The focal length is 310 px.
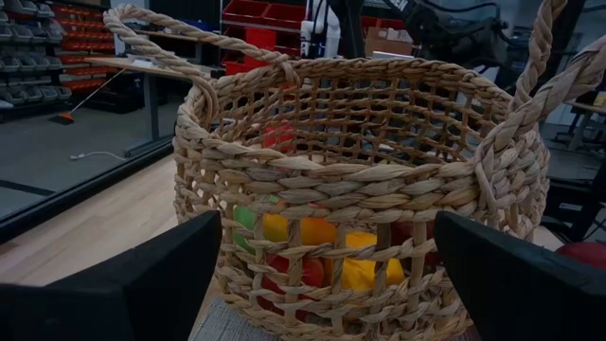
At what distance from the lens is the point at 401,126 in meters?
0.370

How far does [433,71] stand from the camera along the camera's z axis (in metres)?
0.326

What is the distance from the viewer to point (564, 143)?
469.6 centimetres

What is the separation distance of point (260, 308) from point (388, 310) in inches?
2.87

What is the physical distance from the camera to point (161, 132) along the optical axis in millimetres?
3477

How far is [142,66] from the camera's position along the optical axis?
253.4 cm

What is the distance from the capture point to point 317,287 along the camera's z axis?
0.566ft

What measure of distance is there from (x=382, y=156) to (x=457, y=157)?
0.285 feet

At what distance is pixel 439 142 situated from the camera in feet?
1.089

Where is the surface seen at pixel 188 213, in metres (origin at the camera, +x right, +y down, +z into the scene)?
(-0.073, 0.025, 0.191)

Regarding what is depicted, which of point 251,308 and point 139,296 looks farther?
point 251,308

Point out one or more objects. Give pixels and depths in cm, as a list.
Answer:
- basket [360, 189]: 14.4 cm

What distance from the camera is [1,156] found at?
258.1 cm

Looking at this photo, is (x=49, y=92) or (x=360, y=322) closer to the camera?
(x=360, y=322)

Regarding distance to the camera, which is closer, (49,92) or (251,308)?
(251,308)

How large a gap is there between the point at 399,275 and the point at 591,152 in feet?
19.635

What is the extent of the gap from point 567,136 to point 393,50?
3.891 metres

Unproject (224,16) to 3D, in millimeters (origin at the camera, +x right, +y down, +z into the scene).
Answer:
(-1293, -2515, 4895)
